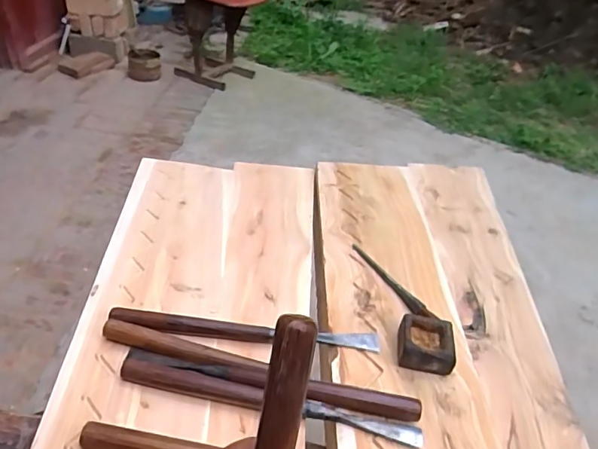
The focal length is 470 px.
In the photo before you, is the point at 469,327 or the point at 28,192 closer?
the point at 469,327

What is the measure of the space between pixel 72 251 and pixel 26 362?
0.39 meters

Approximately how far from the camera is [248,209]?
631 millimetres

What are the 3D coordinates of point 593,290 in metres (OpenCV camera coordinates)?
(0.964, 0.216, 1.548)

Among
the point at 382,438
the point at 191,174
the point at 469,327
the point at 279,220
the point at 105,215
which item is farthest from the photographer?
the point at 105,215

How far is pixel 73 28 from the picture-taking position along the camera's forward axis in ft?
7.77

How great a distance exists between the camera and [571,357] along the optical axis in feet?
4.17

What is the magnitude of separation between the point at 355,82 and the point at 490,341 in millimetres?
2439

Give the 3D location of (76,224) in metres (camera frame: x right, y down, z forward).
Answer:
(-0.688, 0.001, 1.460)

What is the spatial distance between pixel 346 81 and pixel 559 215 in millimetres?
1443

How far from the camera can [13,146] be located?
178.9 centimetres

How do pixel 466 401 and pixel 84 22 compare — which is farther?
pixel 84 22

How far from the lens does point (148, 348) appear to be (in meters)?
0.43

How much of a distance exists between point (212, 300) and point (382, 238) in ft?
0.75

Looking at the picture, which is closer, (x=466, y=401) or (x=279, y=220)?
(x=466, y=401)

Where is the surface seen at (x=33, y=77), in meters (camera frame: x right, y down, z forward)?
(-1.290, -0.712, 2.294)

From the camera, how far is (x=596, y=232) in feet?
5.77

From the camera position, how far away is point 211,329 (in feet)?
1.49

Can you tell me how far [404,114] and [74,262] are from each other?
172.1 centimetres

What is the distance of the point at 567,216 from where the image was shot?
1846 millimetres

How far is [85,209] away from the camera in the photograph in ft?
4.97

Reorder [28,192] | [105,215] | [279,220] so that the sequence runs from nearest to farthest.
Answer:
[279,220] → [105,215] → [28,192]

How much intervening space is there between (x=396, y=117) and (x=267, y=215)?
188.8cm
